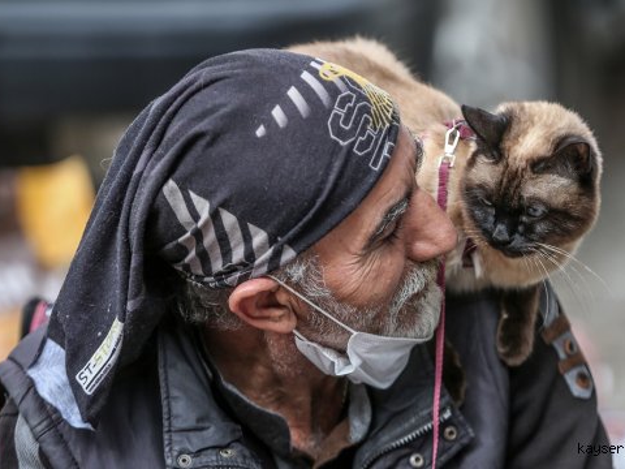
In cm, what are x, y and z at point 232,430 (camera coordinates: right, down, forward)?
(-14, 35, 215)

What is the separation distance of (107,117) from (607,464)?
132 inches

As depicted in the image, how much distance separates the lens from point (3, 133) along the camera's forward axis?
18.2 ft

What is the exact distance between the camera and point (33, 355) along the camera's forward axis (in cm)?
219

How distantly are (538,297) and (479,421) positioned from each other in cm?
33

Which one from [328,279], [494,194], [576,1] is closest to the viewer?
[328,279]

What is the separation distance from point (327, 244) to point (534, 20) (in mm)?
4027

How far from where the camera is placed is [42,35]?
15.6 ft

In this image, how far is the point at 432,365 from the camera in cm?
227

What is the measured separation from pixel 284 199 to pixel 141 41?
3006 mm

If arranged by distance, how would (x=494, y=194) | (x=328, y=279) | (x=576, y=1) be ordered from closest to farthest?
(x=328, y=279), (x=494, y=194), (x=576, y=1)

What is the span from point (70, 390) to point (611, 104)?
5.45 meters

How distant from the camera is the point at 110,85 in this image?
15.9 ft

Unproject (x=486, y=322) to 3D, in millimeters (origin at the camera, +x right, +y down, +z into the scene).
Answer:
(344, 174, 2337)

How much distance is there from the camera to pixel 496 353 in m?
2.25

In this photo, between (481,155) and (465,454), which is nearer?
(465,454)

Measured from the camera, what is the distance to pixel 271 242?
2.01 meters

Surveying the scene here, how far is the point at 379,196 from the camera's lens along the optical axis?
80.8 inches

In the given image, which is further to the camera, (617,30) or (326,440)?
(617,30)

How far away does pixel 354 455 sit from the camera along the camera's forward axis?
7.34 ft

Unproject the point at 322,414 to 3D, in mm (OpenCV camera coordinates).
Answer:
(19, 352, 2311)

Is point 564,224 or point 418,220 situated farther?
point 564,224

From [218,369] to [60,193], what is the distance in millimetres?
1834
